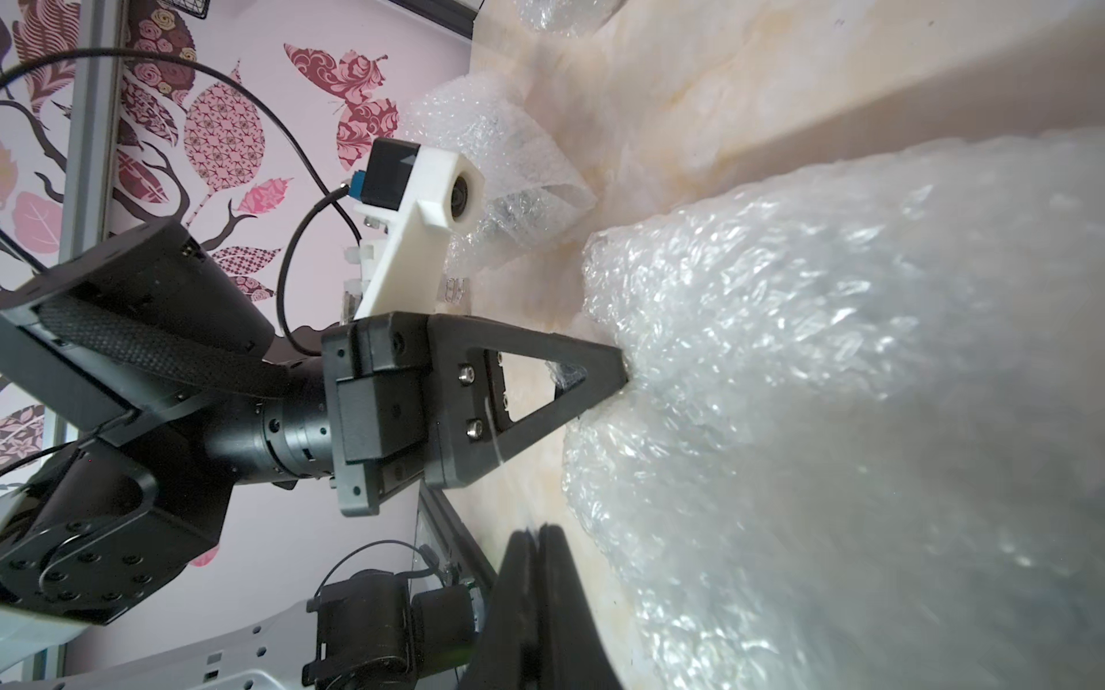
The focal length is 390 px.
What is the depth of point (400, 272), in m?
0.166
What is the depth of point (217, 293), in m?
0.157
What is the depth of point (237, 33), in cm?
54.7
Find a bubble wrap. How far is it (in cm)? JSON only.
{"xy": [469, 118], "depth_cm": 32.4}
